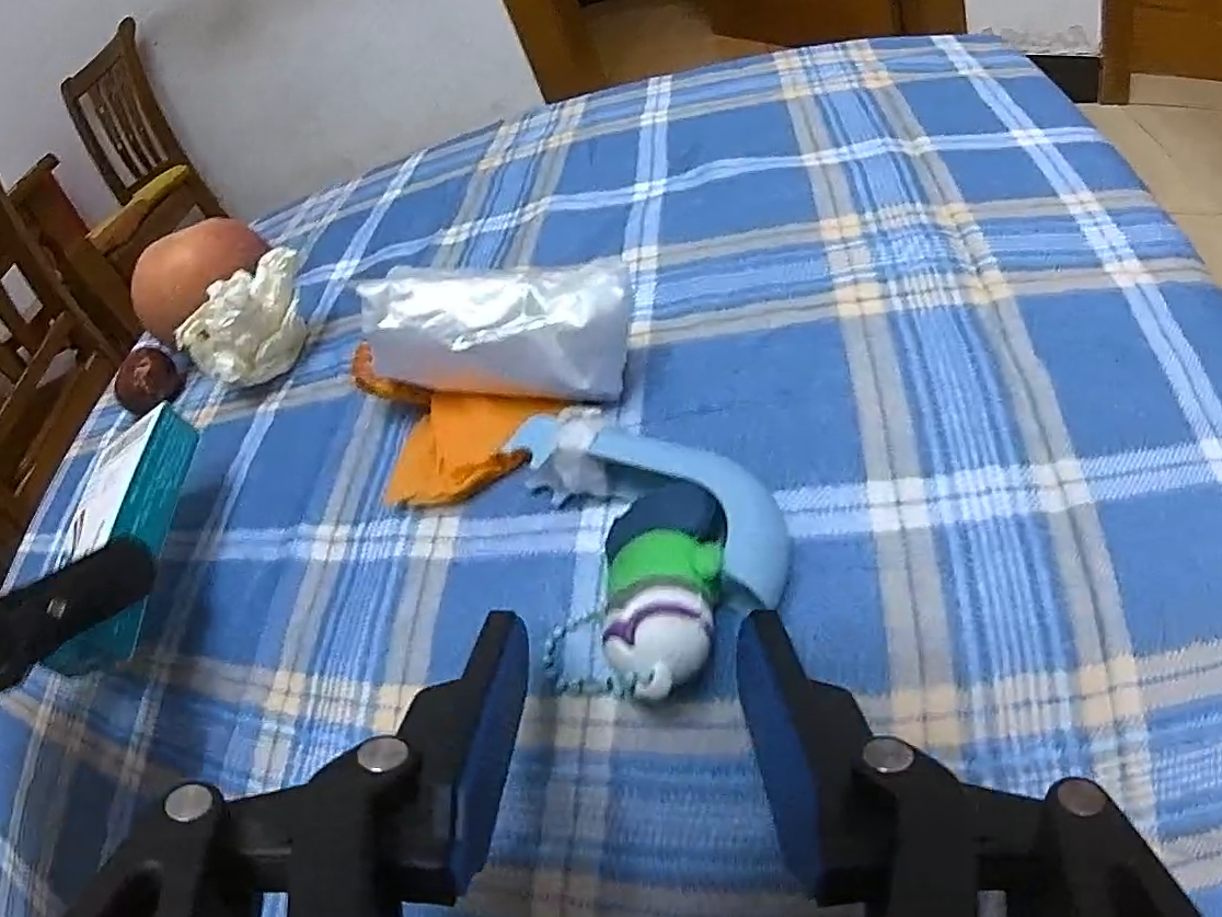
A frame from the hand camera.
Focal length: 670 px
the silvery plastic packet at (554, 328) grip opening - 3.1 cm
nearer to lens (the blue plaid cloth / the box) - The blue plaid cloth
the silvery plastic packet at (554, 328) z distance from camera - 15.8 cm
